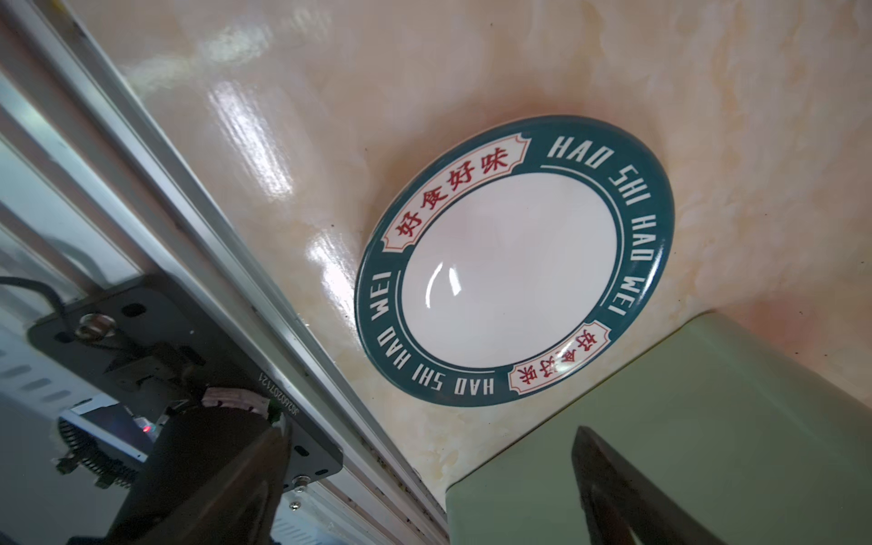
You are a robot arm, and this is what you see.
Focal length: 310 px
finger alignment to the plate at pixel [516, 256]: right: 0.048 meters, up: 0.016 meters
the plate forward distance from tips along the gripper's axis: 0.093 meters
